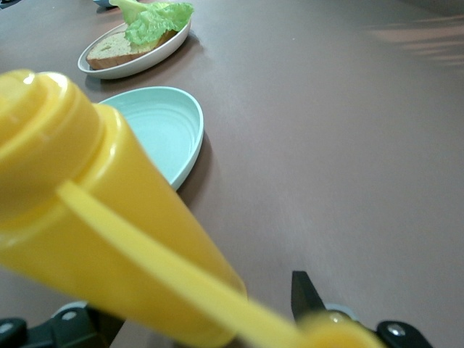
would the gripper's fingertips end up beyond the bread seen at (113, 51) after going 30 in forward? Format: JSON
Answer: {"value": true}
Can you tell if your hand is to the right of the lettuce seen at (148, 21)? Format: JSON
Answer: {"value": true}
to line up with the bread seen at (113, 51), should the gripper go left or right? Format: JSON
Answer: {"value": "left"}
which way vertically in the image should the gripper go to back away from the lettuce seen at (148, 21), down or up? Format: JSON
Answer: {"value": "down"}
